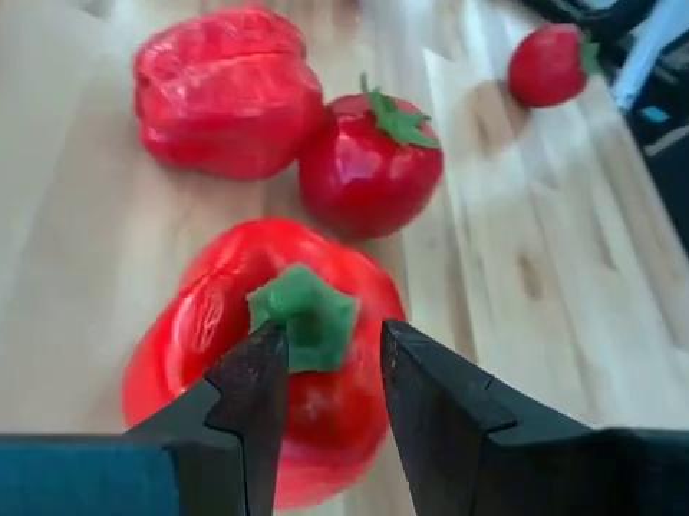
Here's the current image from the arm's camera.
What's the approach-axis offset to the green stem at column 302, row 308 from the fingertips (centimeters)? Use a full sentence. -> Along the tool axis, the green stem at column 302, row 308 sits beyond the tool tip by 0.6 cm.
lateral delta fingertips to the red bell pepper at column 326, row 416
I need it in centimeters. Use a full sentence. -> To be in line with the red bell pepper at column 326, row 416, the fingertips should slide 0.3 cm to the left.
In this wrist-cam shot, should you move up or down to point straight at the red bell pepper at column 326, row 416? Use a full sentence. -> In the wrist camera image, pointing straight at the red bell pepper at column 326, row 416 requires the gripper to move down.
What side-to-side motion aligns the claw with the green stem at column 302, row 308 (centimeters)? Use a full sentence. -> To be in line with the green stem at column 302, row 308, the fingertips should slide 0.9 cm to the left.
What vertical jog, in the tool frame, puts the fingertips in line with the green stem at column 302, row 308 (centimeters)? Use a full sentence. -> On the wrist cam picture, the green stem at column 302, row 308 is away from where the fingers aim, vertically, by 0.6 cm up.
